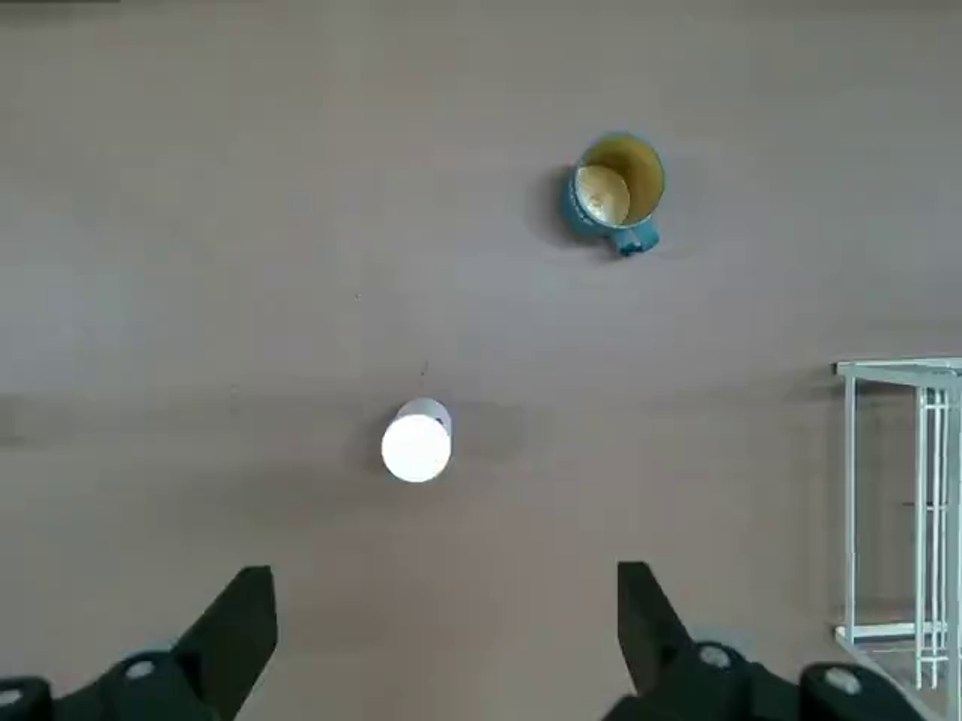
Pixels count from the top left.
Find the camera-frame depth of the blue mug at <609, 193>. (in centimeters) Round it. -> 58 centimeters
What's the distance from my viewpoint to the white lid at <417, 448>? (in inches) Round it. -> 19 inches
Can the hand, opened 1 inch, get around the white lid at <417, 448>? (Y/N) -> N
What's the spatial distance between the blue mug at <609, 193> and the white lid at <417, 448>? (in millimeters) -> 316 millimeters
